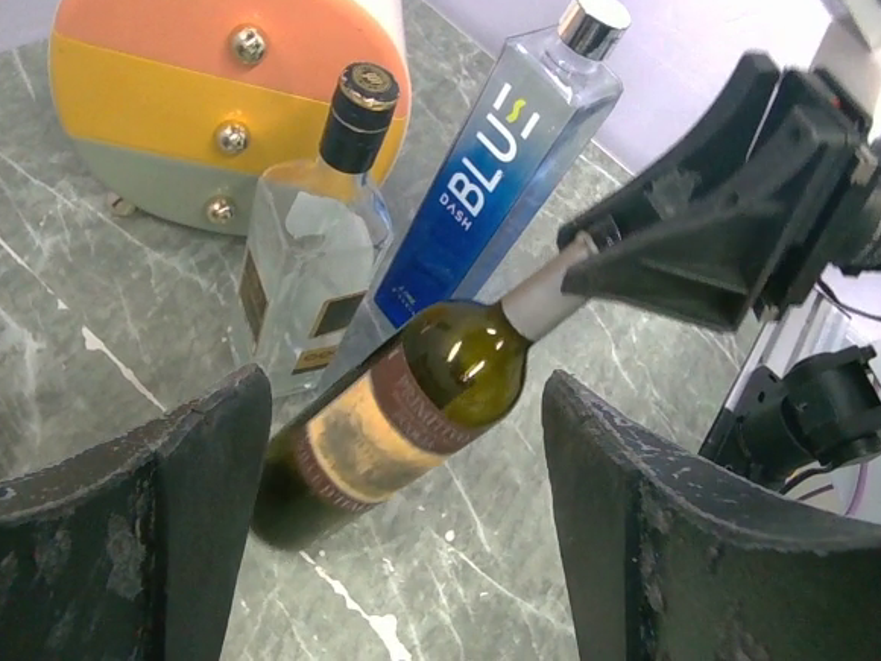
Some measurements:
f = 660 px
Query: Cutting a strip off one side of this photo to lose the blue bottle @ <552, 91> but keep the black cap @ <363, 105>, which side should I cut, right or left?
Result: right
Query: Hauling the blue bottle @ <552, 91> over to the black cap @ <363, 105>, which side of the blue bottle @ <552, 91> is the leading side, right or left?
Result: left
